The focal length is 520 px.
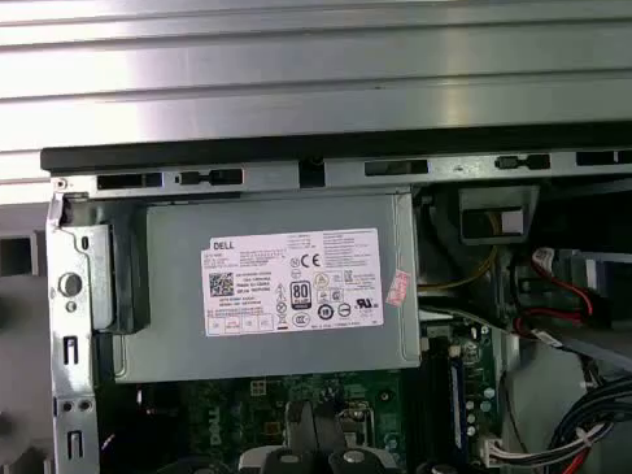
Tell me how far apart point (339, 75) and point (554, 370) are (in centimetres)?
27.4

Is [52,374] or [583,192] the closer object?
[52,374]

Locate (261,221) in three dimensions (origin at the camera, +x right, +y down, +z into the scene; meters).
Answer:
(-0.024, -0.007, 0.223)

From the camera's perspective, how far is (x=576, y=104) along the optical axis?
40.1 centimetres

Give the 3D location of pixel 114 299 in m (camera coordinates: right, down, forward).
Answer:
(-0.083, 0.026, 0.207)

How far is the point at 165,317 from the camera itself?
21.9cm

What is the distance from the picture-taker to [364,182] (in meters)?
0.218

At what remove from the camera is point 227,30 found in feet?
1.237

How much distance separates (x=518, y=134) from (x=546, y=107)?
0.206 metres

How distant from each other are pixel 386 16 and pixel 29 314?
34.5 cm

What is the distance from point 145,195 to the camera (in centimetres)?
20.9

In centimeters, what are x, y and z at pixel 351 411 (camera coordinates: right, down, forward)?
(2.4, 12.2, 36.8)

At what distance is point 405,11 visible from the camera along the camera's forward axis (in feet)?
1.279

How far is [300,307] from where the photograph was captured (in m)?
0.225

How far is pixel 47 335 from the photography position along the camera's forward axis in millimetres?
360

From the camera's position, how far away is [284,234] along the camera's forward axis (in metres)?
0.224

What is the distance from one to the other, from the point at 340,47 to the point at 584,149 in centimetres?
21.4

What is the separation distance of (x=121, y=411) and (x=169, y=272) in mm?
84

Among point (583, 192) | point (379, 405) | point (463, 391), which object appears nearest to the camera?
point (583, 192)

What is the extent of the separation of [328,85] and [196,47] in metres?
0.103

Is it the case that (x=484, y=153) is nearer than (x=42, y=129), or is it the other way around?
(x=484, y=153)

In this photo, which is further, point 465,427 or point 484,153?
point 465,427

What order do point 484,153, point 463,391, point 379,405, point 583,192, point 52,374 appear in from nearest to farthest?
point 52,374
point 484,153
point 583,192
point 463,391
point 379,405
